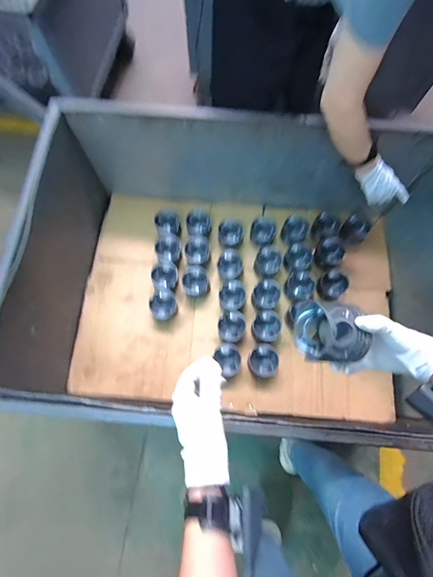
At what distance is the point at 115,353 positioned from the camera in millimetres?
1010

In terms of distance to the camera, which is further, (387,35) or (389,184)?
(389,184)

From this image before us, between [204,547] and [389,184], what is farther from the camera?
[389,184]

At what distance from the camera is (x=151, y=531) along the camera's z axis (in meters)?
1.138

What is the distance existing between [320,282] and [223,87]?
718 mm

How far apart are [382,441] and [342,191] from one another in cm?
79.0

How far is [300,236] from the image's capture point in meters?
1.031

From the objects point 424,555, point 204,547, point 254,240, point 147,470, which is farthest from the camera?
point 147,470

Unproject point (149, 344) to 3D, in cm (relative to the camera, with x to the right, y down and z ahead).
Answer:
(-21.9, 18.5, 101.6)

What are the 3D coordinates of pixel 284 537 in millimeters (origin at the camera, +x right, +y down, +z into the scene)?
(243, 888, 1102)

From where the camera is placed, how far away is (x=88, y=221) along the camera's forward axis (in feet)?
3.452

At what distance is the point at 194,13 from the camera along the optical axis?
115.3 centimetres

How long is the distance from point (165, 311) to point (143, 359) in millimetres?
173

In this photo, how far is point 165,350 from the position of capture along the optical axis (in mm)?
1014

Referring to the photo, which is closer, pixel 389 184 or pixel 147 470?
pixel 389 184

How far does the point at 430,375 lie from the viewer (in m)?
0.427

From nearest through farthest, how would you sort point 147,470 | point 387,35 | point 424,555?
point 424,555, point 387,35, point 147,470

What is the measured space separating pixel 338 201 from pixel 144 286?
74.9 cm

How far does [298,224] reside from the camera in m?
1.040

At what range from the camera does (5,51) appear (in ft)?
4.024

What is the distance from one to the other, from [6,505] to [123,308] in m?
1.079

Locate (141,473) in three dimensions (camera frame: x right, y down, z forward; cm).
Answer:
(-27.9, 69.2, 115.7)

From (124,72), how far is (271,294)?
1564 millimetres
